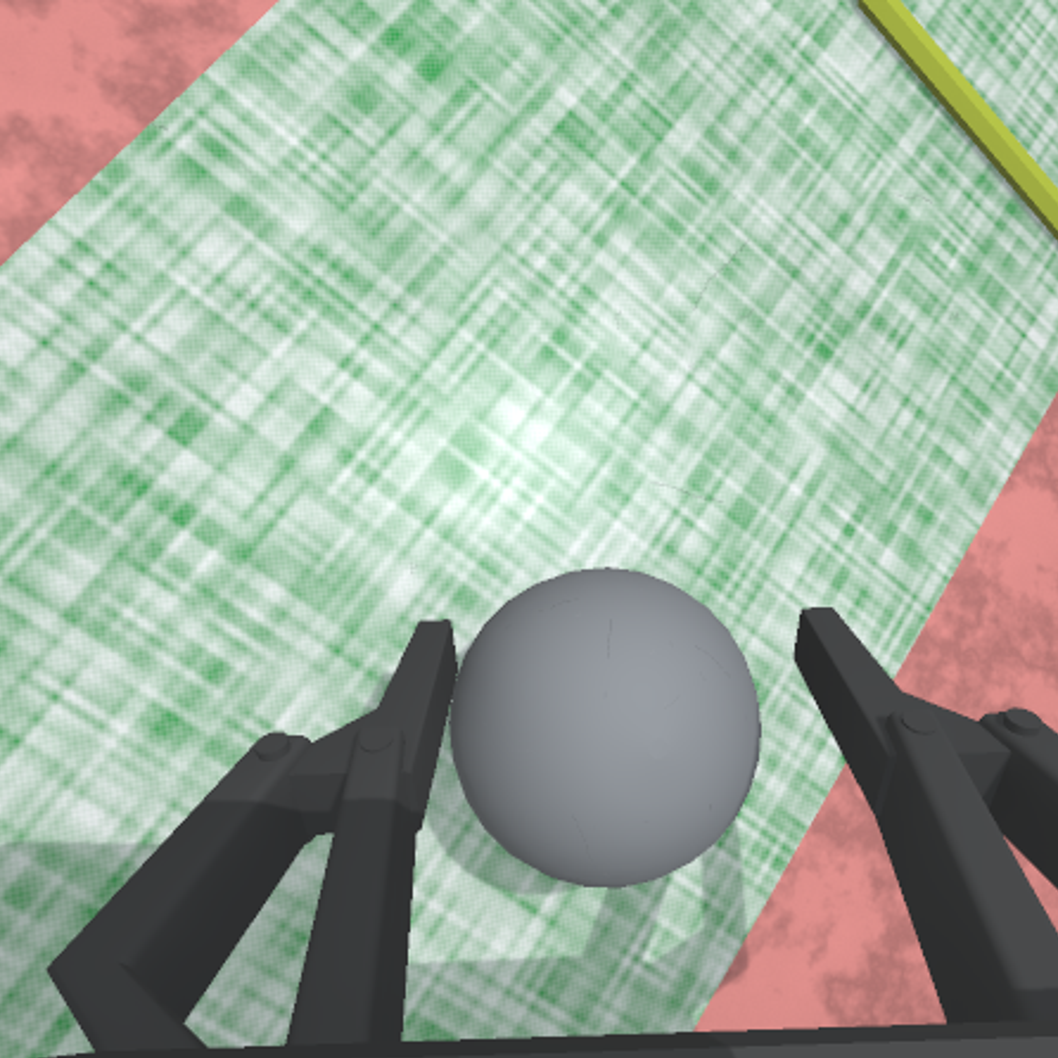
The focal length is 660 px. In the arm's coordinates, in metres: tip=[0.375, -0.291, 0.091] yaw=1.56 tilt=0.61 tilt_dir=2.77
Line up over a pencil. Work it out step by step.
Pencil: pixel (995, 141)
Where the gripper would land, going straight down: (573, 634)
Gap right in the image ≈ 0.148 m
Gap up in the image ≈ 0.157 m
Image right, in the arm's axes = (cos(yaw), sin(yaw)) = (cos(1.56), sin(1.56)) = (0.011, 1.000)
Image up, in the arm's axes = (-sin(yaw), cos(yaw)) = (-1.000, 0.011)
Move = gap right * image right + gap up * image up = 0.148 * (0.011, 1.000) + 0.157 * (-1.000, 0.011) = (-0.155, 0.150) m
Goal = tip + move = (0.375, -0.291) + (-0.155, 0.150) = (0.220, -0.141) m
Length of the move = sqrt((-0.155)^2 + 0.150^2) = 0.216 m
Lined up already (within 0.02 m)? 0.216 >= 0.02, so no
